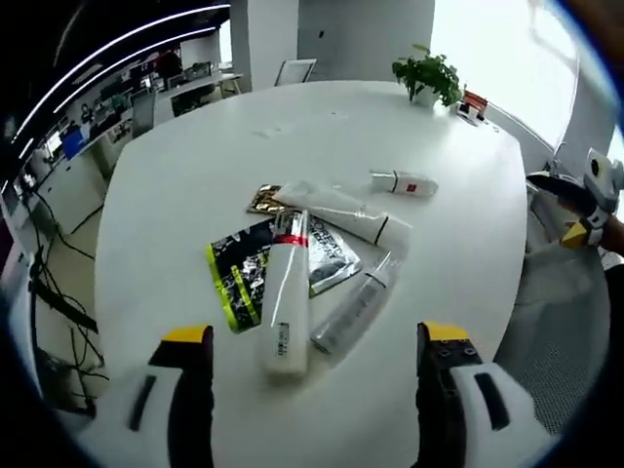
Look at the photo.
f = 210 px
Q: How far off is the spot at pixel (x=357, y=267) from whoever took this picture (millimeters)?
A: approx. 230 mm
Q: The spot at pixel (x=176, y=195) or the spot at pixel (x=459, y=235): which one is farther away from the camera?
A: the spot at pixel (x=176, y=195)
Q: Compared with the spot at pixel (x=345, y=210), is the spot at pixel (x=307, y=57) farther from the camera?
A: yes
